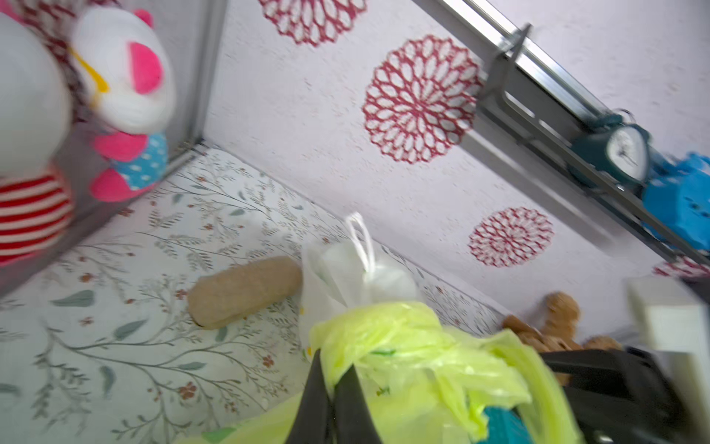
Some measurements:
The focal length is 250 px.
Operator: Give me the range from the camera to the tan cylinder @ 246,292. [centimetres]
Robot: It's 31.8 centimeters away.
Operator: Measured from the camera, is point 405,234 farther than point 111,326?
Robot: Yes.
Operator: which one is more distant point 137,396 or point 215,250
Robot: I'd go with point 215,250.
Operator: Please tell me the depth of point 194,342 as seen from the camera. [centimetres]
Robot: 28.8 centimeters or so.
